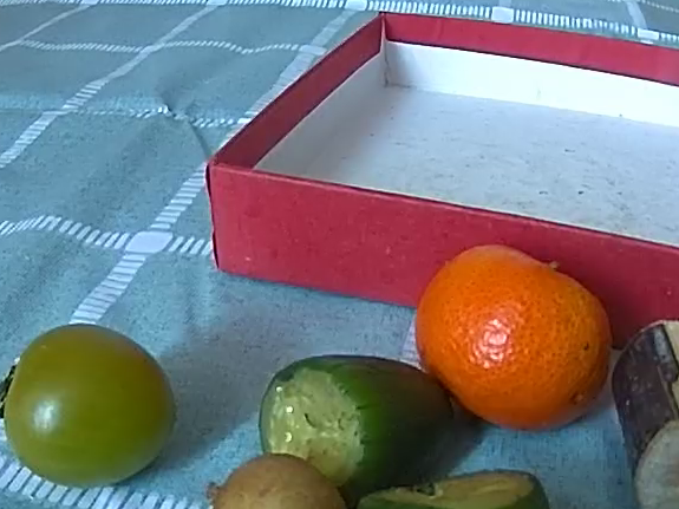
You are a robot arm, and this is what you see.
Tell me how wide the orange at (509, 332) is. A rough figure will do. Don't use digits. Four centimetres
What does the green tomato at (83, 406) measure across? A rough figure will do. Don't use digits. Three centimetres
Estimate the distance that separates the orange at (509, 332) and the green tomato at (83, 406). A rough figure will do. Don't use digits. Nine centimetres
